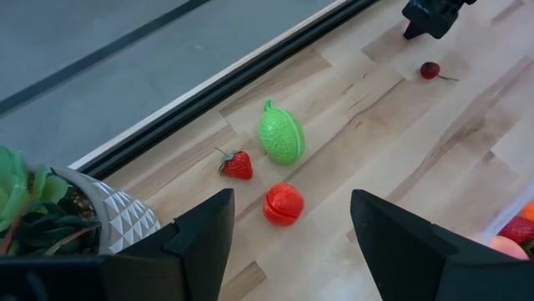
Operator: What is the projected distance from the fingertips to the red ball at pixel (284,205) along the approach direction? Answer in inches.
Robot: ~5.7 inches
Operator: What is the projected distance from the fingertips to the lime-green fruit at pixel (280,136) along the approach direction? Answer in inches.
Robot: ~7.7 inches
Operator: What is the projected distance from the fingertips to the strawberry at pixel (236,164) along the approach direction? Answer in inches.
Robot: ~7.2 inches
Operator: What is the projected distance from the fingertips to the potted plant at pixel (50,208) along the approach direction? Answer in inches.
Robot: ~1.7 inches
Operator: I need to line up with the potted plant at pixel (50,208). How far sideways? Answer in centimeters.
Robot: Left 14.2 centimeters
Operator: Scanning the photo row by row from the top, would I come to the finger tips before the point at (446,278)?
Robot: Yes
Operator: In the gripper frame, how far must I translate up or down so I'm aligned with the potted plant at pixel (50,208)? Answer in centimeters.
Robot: Down 3.1 centimeters
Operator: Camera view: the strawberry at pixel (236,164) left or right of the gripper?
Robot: Left
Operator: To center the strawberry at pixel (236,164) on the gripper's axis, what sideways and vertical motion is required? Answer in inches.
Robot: Left 1.9 inches; down 2.4 inches
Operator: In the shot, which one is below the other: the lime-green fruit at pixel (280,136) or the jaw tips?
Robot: The jaw tips
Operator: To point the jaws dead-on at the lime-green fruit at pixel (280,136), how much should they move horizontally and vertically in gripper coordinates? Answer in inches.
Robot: Right 0.1 inches; down 1.2 inches
